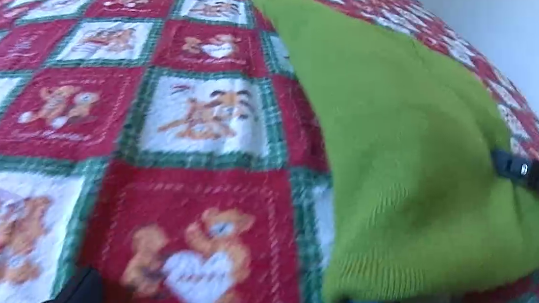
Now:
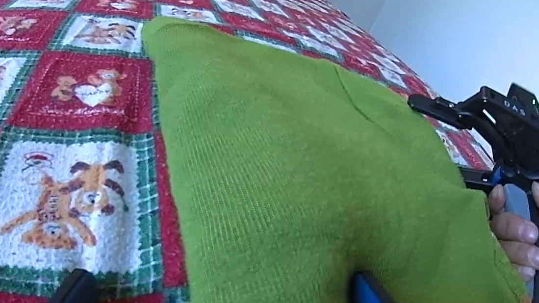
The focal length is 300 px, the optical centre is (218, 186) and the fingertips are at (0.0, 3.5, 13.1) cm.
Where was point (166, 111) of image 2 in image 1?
[298, 47]
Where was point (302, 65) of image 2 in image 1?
[385, 35]
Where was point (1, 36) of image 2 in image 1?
[123, 7]
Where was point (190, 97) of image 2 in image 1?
[317, 36]
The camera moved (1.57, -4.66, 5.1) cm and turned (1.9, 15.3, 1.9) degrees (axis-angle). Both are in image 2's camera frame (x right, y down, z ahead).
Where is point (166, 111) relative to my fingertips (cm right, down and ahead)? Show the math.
Same point in image 1: (298, 47)
Lens distortion: too large to triangulate
Depth ~ 15.1 cm
Right of the camera = (x - centre x) * depth / focal length = (166 - 218) * 15.1 / 300 = -2.6 cm
Down from the camera = (y - centre y) * depth / focal length = (111 - 186) * 15.1 / 300 = -3.8 cm
From the fingertips = (right, down, depth) - fingertips = (-2.6, -3.8, 15.1) - (0.0, 3.5, 13.1) = (-2.6, -7.3, 2.0) cm
Between the fingers? no
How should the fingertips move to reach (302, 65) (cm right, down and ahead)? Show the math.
Same point in image 1: (385, 35)
Lens distortion: too large to triangulate
Depth ~ 22.3 cm
Right of the camera ~ 6.8 cm
Down from the camera ~ -9.8 cm
From the fingertips = (right, down, depth) - fingertips = (6.8, -9.8, 22.3) - (0.0, 3.5, 13.1) = (6.8, -13.3, 9.2) cm
Between the fingers? no
